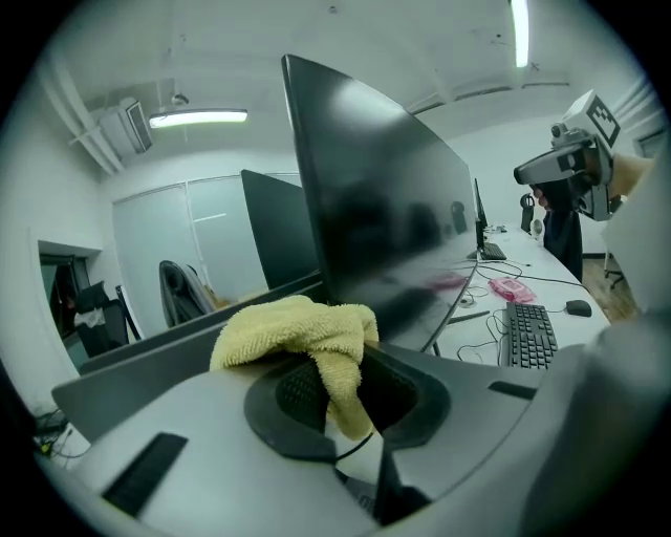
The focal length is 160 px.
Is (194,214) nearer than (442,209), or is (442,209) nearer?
(442,209)

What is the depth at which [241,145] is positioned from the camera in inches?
78.96

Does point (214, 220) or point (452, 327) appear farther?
point (214, 220)

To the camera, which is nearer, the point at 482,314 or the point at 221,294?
the point at 482,314

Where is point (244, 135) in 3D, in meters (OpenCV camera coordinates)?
(-1.572, -2.180, 2.005)

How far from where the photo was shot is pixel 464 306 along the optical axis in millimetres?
438

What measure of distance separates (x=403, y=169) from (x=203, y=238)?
8.348 feet

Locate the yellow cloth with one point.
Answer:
[298, 327]

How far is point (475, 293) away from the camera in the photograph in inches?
19.19

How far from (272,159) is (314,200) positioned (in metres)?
3.10

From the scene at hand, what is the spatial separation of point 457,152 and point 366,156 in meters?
3.95

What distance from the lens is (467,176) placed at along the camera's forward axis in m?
0.38

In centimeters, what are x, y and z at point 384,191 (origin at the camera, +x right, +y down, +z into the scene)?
(4.7, -7.5, 15.0)

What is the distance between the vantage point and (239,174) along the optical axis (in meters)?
2.05

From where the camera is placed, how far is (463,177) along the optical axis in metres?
0.35

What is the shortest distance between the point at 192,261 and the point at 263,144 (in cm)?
225.0

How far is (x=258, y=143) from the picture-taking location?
217.5 centimetres

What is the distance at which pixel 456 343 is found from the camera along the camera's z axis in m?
0.32
